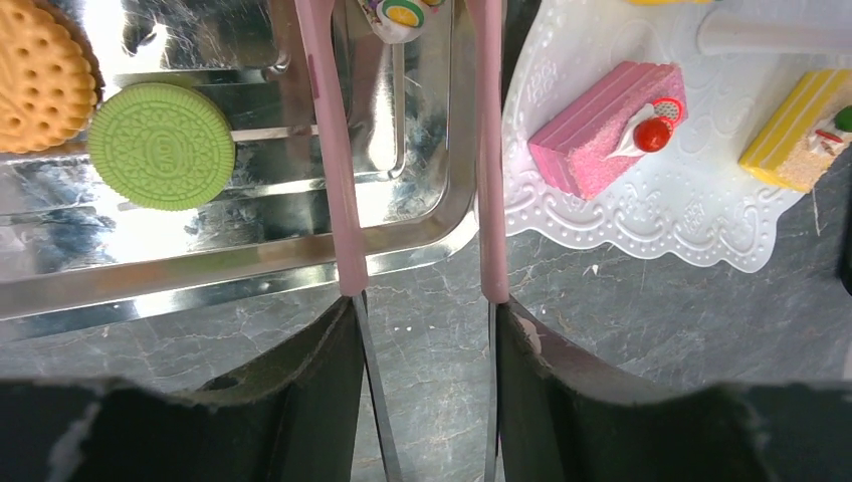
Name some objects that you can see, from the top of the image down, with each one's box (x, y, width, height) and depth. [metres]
- silver metal tray: [0, 0, 476, 341], 0.161 m
- white scalloped plate: [502, 0, 350, 272], 0.273 m
- orange toy cracker: [0, 0, 96, 154], 0.129 m
- pink toy cake slice: [528, 61, 158, 139], 0.183 m
- yellow toy cake slice: [739, 69, 113, 123], 0.242 m
- green toy cookie: [87, 83, 148, 128], 0.150 m

